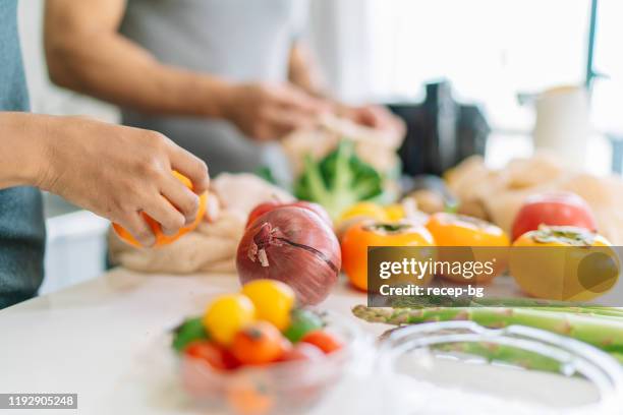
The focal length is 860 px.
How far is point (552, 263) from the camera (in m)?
0.682
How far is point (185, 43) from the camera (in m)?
1.160
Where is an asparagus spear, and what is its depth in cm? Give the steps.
Pixel: (491, 303)
Opposite edges: (395, 301), (621, 309)
Span in pixels = √((621 − 395)² + (309 − 301)²) = 226 px
Actual span ≈ 17.3 cm
Depth = focal length × actual span ÷ span in pixels = 860 × 17.3 ÷ 226 = 65.8 cm
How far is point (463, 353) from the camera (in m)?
0.582
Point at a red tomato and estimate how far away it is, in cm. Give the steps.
Pixel: (295, 204)
Opposite edges: (251, 211), (326, 211)
Span in pixels = 326 − 251 = 75 px
Actual span ≈ 6.4 cm
Depth = focal length × actual span ÷ span in pixels = 860 × 6.4 ÷ 75 = 73.4 cm
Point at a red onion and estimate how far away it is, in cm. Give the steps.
Pixel: (291, 252)
Opposite edges: (244, 234), (338, 271)
Span in pixels = √((338 − 244)² + (271 − 234)²) = 101 px
Actual span ≈ 7.6 cm
Depth = focal length × actual span ÷ span in pixels = 860 × 7.6 ÷ 101 = 64.7 cm
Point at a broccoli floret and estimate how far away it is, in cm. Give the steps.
Pixel: (338, 180)
Opposite edges: (295, 185), (382, 177)
Span in pixels = √((382 − 295)² + (185 − 177)²) = 87 px
Actual span ≈ 10.2 cm
Depth = focal length × actual span ÷ span in pixels = 860 × 10.2 ÷ 87 = 100.8 cm
